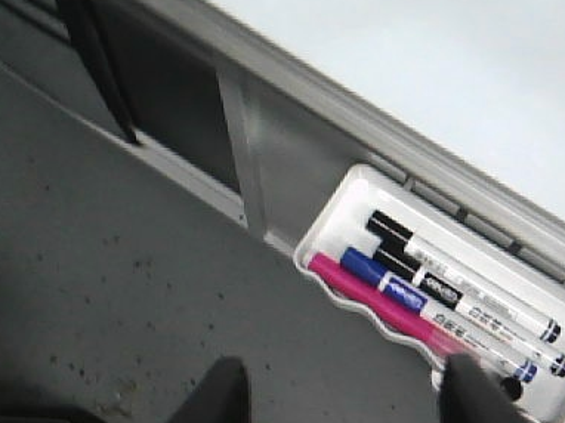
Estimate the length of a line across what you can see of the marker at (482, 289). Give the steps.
Real size ≈ 14.4 cm
Edges: (370, 219), (557, 336)
Size in the image = √((557 - 370)² + (336 - 219)²) = 221 px
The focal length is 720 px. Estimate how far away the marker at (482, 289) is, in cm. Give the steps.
Depth = focal length · real size / size in the image = 720 · 14.4 / 221 = 46.9 cm
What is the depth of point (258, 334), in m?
1.147
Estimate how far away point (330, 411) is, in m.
1.112
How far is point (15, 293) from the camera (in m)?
1.164
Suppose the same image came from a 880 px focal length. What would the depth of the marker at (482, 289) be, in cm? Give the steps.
Depth = focal length · real size / size in the image = 880 · 14.4 / 221 = 57.3 cm
